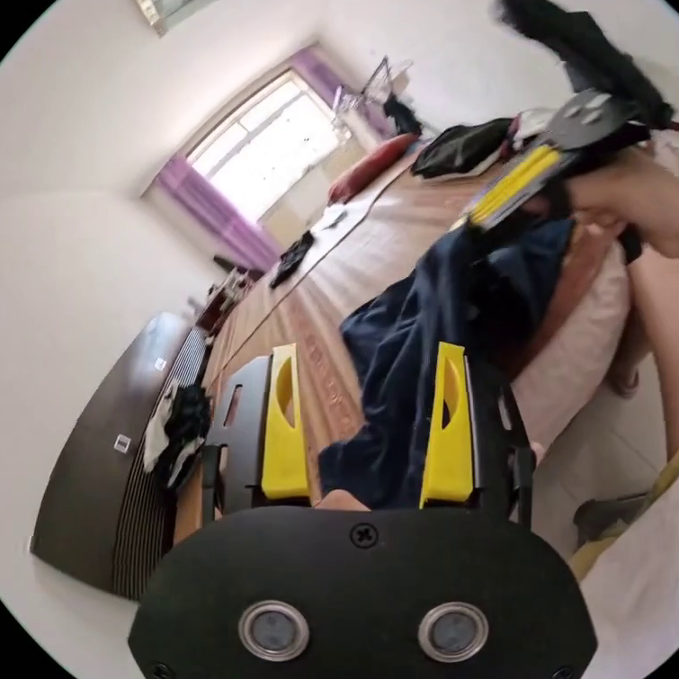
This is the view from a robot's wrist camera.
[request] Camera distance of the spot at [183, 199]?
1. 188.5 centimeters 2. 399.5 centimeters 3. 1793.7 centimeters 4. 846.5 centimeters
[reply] 2
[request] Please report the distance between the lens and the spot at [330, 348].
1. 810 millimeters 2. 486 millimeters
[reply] 1
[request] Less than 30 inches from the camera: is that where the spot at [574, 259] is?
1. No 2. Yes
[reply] 2
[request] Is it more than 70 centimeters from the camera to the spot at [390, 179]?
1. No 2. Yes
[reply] 2
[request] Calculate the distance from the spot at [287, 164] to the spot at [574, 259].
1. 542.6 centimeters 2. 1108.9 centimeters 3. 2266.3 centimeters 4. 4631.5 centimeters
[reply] 1
